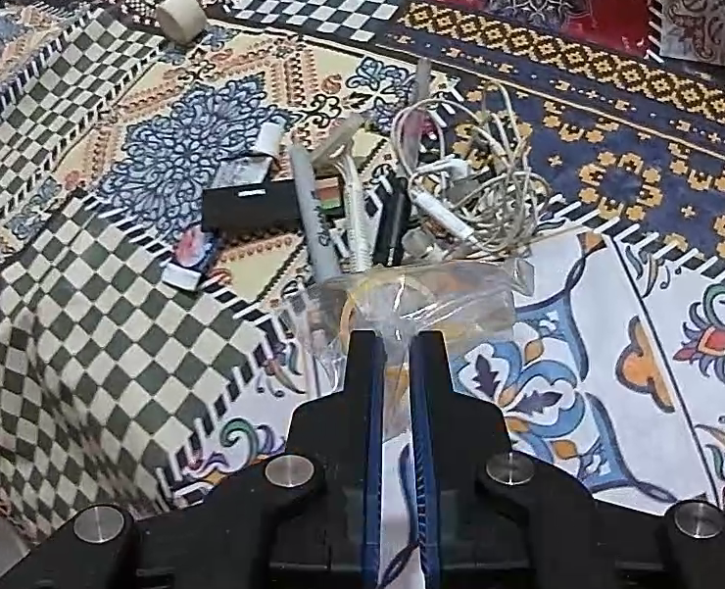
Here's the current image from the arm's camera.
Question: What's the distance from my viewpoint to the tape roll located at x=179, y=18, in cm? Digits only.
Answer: 38.9

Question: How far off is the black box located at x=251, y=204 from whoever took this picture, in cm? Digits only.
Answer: 29.6

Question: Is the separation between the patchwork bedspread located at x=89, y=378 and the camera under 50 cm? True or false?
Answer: True.

